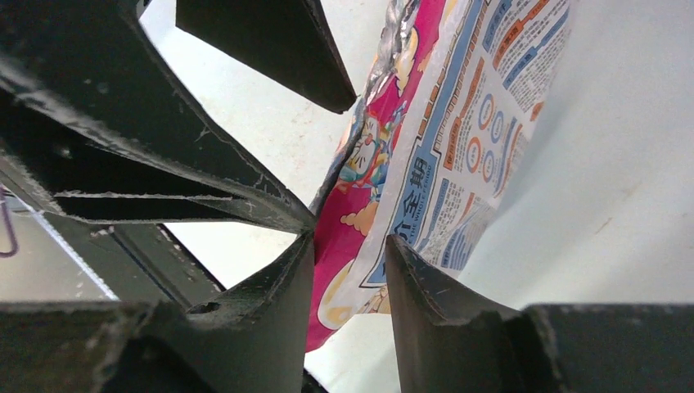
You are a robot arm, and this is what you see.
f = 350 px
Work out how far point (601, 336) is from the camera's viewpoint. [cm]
3.2 cm.
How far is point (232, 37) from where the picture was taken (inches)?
5.5 in.
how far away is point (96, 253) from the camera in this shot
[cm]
49.2 cm.
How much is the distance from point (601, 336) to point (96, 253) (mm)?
600 mm.
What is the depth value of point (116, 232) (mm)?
486 mm.
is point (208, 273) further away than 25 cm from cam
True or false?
True.
